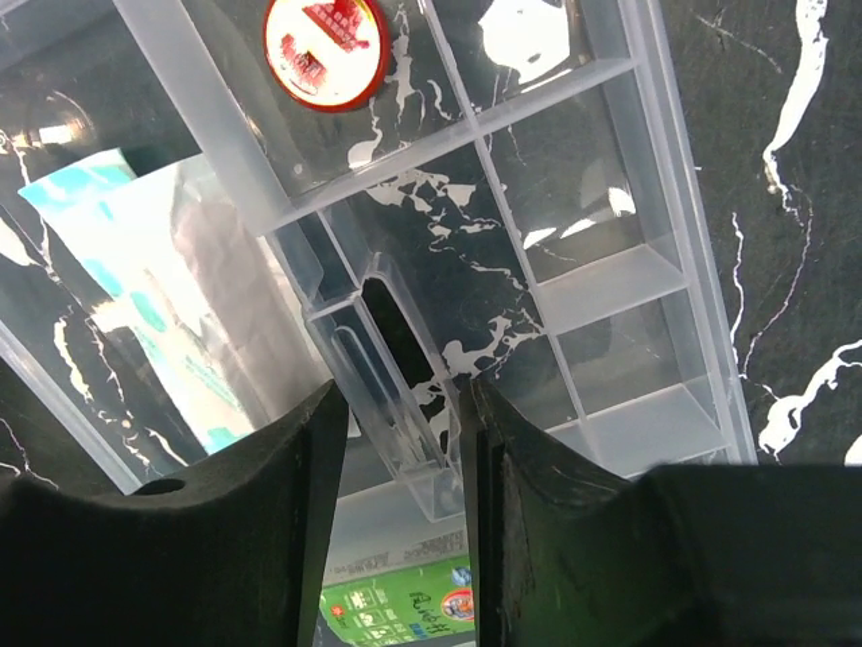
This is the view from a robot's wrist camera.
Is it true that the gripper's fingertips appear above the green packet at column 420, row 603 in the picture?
yes
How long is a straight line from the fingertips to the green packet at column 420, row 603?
roughly 66 millimeters
